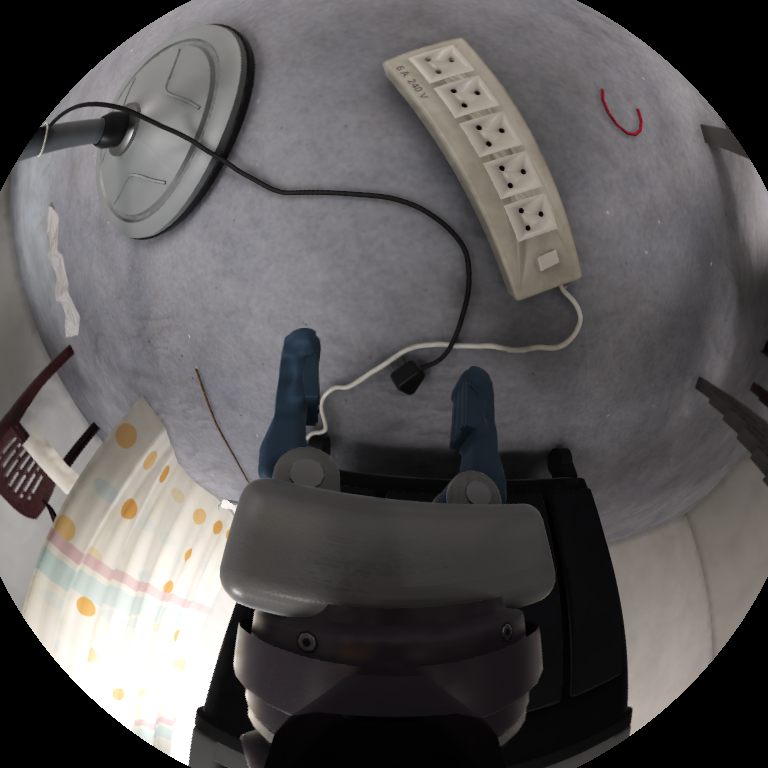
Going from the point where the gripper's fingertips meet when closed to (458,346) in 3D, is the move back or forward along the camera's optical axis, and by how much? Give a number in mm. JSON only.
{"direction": "forward", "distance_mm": 194}

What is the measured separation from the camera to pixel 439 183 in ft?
0.694

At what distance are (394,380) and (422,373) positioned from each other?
0.122 feet

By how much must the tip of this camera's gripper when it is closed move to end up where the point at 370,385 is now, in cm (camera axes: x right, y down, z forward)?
(-2.4, 1.1, 26.9)

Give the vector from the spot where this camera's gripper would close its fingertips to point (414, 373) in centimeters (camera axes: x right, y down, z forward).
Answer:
(3.5, -0.4, 19.8)

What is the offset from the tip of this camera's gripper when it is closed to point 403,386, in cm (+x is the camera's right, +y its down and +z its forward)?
(2.1, 1.2, 20.3)

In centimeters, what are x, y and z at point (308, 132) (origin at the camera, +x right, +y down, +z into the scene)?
(-8.4, -27.8, 18.1)

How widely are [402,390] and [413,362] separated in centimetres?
3.9

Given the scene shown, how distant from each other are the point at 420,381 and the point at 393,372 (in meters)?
0.037

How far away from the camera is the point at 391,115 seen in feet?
0.543

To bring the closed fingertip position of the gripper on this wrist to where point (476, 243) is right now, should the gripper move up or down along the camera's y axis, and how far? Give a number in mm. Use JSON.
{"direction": "up", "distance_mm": 148}

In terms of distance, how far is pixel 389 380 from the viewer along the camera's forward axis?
38.2 cm

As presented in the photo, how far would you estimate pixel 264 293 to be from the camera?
0.315 metres

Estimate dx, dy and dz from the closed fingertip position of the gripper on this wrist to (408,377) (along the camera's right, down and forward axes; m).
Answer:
(0.027, 0.001, 0.200)

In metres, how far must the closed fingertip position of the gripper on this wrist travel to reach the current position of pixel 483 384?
0.044

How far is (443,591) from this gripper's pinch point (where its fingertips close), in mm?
99

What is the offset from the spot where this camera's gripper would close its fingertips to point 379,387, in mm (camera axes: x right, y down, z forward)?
(-10, 14, 270)

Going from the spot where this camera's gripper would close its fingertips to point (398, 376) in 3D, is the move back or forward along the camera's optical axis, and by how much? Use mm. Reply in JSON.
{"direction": "forward", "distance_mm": 208}

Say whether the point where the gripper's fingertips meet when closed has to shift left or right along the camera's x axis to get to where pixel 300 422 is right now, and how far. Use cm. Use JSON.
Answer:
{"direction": "left", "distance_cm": 2.9}

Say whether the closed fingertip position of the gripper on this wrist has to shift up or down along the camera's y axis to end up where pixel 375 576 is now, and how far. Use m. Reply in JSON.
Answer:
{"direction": "down", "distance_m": 0.041}
